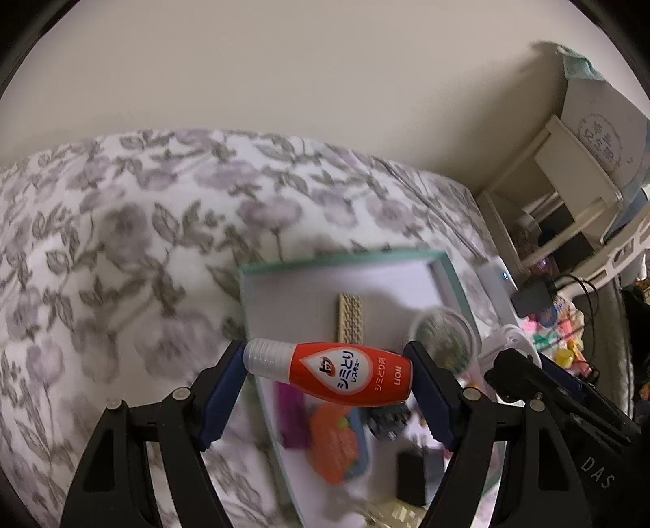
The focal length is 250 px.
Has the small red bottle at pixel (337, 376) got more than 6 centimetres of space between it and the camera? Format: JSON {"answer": true}
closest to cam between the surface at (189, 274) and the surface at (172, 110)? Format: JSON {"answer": "surface at (189, 274)"}
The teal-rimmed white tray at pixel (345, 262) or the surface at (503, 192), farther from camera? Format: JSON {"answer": "surface at (503, 192)"}
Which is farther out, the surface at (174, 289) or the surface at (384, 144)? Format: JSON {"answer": "surface at (384, 144)"}
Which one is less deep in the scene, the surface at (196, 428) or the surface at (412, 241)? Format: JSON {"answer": "surface at (196, 428)"}
